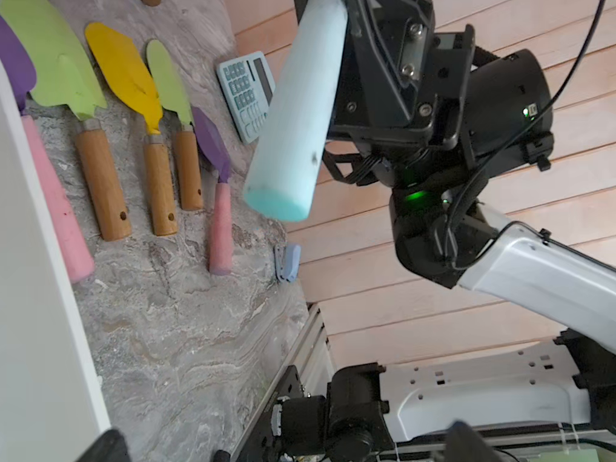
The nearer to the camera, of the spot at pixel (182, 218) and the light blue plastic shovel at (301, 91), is the light blue plastic shovel at (301, 91).
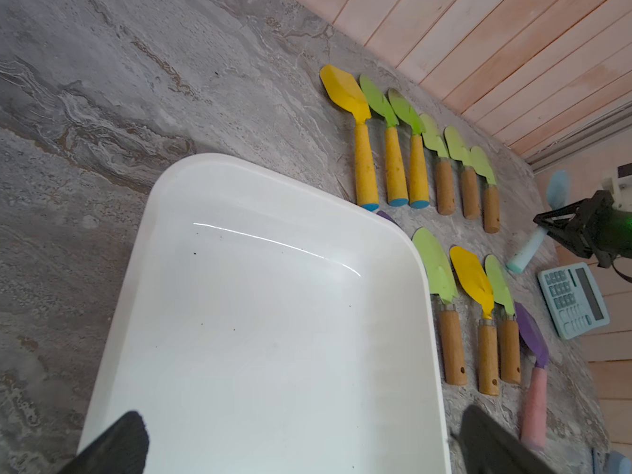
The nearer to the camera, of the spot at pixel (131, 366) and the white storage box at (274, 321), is the spot at pixel (131, 366).
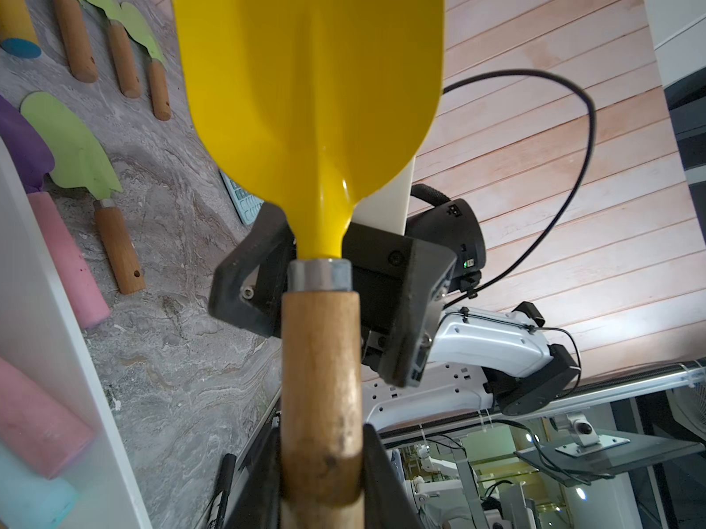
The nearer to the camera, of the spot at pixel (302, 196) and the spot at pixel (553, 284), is the spot at pixel (302, 196).
